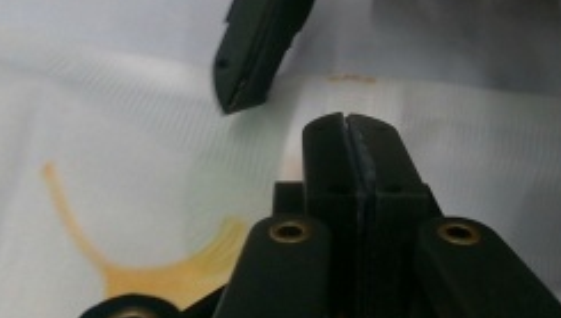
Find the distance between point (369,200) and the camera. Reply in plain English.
Point (369,200) lies at roughly 72 millimetres from the camera.
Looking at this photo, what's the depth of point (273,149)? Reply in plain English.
The distance between the lens and point (273,149) is 140 millimetres.
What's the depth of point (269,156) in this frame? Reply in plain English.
From the look of it, point (269,156) is 139 millimetres from the camera.
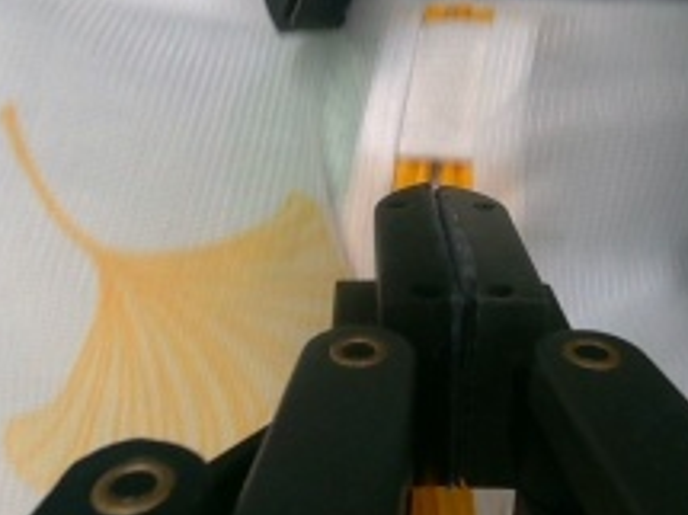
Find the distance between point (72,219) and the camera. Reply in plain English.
Point (72,219) lies at roughly 122 millimetres from the camera.
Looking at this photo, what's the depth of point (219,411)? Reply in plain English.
The distance between the lens and point (219,411) is 111 millimetres.
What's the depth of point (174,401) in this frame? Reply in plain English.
From the look of it, point (174,401) is 111 millimetres from the camera.
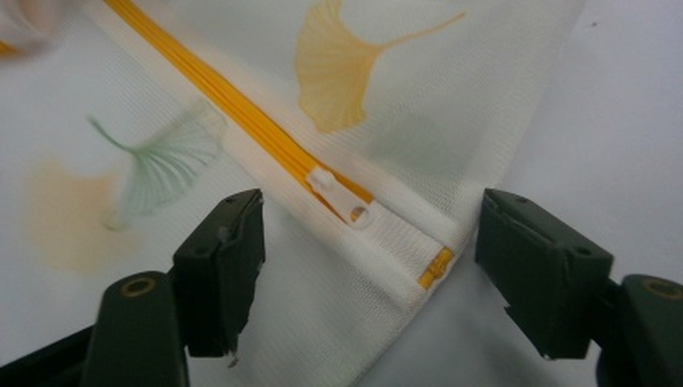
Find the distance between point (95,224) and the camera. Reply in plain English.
Point (95,224) lies at roughly 112 millimetres from the camera.
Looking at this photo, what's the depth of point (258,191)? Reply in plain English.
The distance between the lens and point (258,191) is 93 millimetres.
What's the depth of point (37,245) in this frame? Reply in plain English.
From the look of it, point (37,245) is 110 millimetres from the camera.
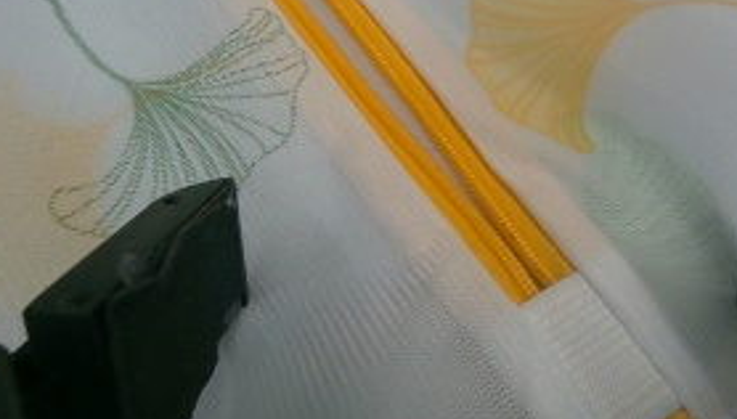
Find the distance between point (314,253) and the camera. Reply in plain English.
Point (314,253) lies at roughly 98 millimetres from the camera.
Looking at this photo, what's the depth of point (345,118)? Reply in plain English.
The distance between the lens and point (345,118) is 105 millimetres.
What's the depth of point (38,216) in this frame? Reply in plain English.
From the look of it, point (38,216) is 109 millimetres from the camera.
